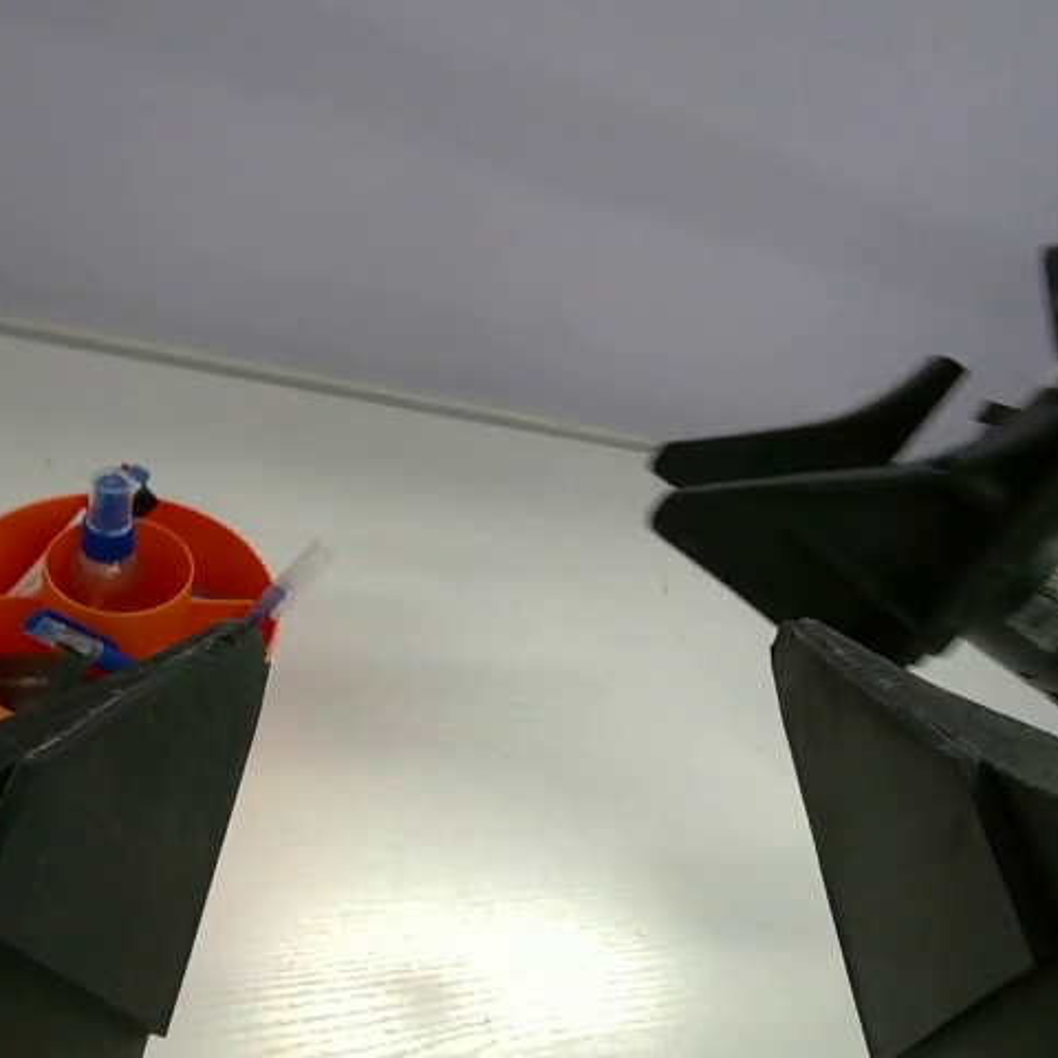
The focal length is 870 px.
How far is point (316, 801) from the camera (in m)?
0.467
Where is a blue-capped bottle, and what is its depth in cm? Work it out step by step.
Pixel: (106, 563)
Edge pixels: (103, 470), (103, 609)
Size in pixels = 609 − 470 = 139 px
Real size ≈ 6.2 cm
Distance = focal length × real size / size in pixels = 870 × 6.2 / 139 = 38.8 cm
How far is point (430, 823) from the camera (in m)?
0.484
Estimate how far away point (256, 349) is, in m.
0.749
